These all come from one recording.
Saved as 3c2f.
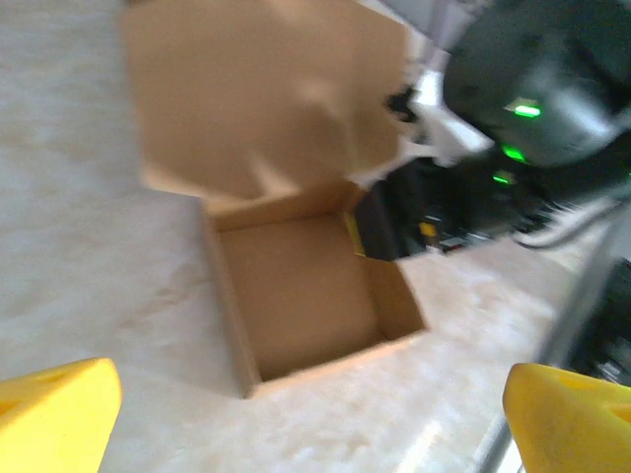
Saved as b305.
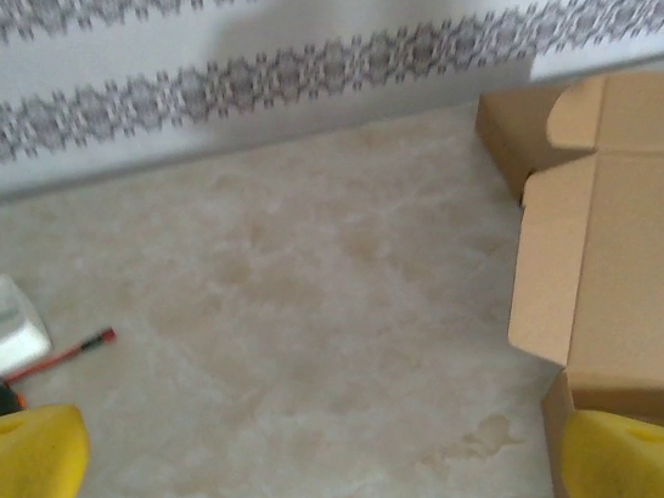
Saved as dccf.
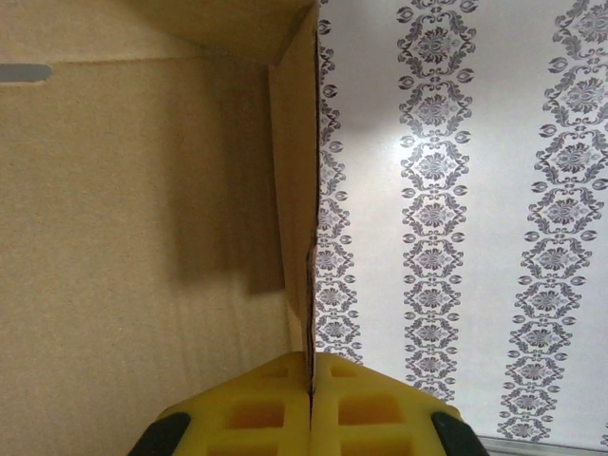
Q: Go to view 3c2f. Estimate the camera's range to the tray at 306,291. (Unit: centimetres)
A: It's 35.7 cm away.
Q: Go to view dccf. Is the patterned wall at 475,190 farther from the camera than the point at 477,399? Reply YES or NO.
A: NO
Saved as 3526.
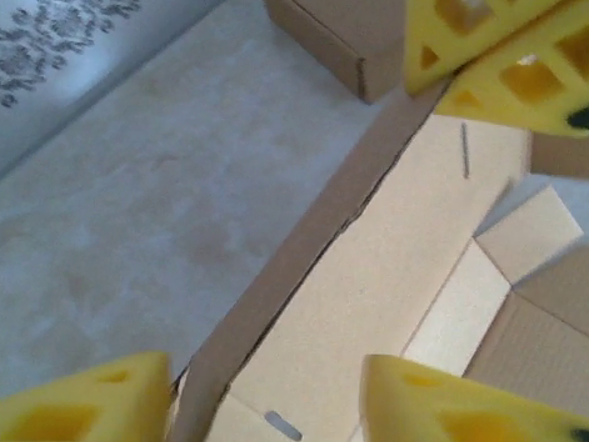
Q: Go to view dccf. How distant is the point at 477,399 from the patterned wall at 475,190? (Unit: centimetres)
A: Best guess: 33.5 cm.
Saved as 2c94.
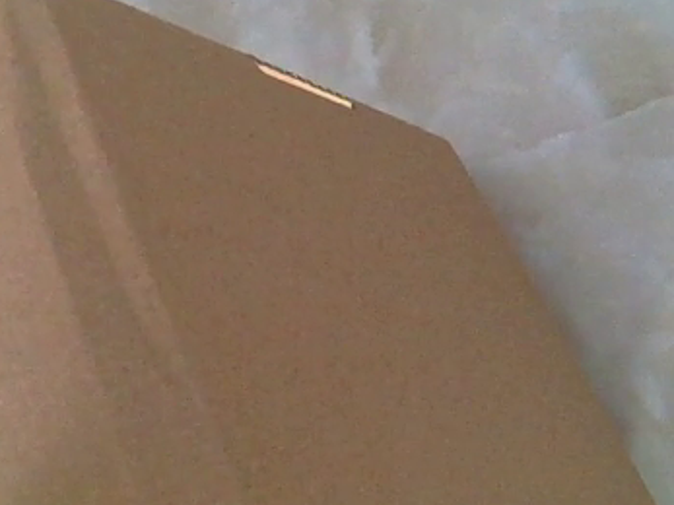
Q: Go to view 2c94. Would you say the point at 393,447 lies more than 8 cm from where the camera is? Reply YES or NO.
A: YES
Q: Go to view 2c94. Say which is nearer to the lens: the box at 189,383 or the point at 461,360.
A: Should be the box at 189,383.
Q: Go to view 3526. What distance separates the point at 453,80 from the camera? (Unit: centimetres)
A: Depth: 11.5 cm.
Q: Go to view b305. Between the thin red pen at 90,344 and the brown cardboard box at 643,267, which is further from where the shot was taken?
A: The thin red pen lies farther out.
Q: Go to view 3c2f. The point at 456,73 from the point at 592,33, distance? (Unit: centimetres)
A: That's roughly 5.1 cm.
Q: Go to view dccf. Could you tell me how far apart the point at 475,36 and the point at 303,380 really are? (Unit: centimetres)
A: approx 37.1 cm
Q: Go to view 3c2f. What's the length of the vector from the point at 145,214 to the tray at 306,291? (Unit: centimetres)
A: Around 16.3 cm.
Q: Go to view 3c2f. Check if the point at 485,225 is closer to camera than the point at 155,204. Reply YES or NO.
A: YES
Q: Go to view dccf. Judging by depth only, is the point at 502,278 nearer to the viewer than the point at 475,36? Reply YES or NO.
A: NO
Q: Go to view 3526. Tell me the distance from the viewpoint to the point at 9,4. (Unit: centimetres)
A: 39.6 cm from the camera.
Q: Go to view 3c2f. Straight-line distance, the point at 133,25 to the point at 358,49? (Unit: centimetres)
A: Roughly 17.3 cm.
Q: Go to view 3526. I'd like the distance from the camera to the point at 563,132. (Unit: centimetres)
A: 10.9 cm or so.
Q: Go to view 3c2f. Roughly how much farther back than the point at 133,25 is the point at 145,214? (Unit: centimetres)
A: Around 11.1 cm, I think.
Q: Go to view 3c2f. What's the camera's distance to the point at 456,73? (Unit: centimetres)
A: About 17.7 cm.
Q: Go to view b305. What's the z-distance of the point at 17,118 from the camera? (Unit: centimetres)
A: It's 54.2 cm away.
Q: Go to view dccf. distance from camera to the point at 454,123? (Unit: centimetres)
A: Close to 38.0 cm.
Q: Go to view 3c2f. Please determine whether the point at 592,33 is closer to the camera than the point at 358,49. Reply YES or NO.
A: YES
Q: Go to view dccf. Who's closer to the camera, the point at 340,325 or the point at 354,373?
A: Closer: the point at 354,373
